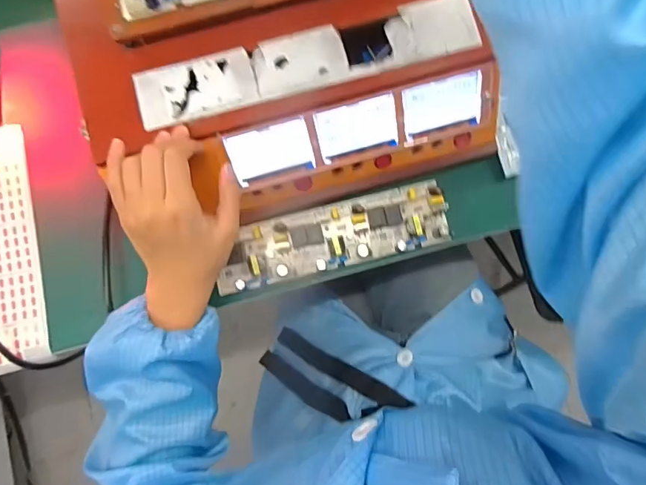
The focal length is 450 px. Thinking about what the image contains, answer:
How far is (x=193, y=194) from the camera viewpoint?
1.134 feet

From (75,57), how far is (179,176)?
0.157m

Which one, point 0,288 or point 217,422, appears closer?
point 0,288

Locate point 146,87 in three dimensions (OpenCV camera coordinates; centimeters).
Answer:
(-14.9, -13.1, 38.1)

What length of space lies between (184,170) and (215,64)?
10.7 cm

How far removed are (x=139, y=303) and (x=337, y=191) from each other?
0.210 meters

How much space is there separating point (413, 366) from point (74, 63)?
1.493 feet

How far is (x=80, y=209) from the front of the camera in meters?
0.507

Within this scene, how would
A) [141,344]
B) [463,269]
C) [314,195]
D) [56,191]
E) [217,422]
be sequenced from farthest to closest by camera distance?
[217,422], [463,269], [56,191], [314,195], [141,344]

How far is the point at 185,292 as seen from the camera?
1.228 feet

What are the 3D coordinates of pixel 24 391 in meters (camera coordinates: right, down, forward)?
(-0.775, 0.389, 1.184)

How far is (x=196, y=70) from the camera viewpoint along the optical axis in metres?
0.382

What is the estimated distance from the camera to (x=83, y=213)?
1.673 feet

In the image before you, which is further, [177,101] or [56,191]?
[56,191]

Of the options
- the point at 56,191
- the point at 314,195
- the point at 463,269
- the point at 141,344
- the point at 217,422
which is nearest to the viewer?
the point at 141,344

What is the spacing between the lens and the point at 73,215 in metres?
0.500

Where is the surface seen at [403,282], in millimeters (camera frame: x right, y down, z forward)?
(107, 53, 586)

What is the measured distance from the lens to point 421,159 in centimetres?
43.6

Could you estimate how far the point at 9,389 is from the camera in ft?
3.860

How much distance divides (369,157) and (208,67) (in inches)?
6.42

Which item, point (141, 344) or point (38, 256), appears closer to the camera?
point (141, 344)

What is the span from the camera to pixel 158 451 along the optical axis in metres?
0.399
